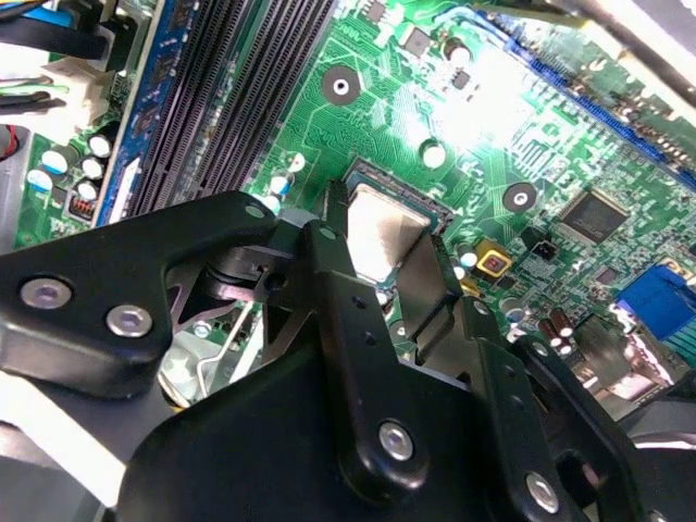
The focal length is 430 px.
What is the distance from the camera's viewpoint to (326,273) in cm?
9.5

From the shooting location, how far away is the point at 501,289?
18.1 cm

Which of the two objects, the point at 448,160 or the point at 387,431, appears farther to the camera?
the point at 448,160

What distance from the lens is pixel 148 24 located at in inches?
4.73

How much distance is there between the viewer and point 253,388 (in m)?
0.07

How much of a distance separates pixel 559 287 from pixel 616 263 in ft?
0.08

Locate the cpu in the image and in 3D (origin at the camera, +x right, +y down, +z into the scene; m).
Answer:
[381,233], at (0.012, -0.009, 0.157)

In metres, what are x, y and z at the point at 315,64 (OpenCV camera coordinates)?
(-0.010, -0.060, 0.132)

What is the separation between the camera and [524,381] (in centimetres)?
9.7

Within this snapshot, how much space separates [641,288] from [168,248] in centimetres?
18.0

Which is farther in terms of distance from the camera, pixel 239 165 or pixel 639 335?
pixel 639 335

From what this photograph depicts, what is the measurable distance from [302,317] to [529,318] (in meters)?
0.13

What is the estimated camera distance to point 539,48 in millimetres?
101

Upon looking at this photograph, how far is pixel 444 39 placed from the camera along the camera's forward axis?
128mm

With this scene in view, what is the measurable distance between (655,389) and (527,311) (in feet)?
0.17

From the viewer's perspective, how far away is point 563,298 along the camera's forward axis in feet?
0.60

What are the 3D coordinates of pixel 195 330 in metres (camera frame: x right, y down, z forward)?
(-0.068, 0.032, 0.191)

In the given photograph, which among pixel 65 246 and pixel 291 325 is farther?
pixel 291 325
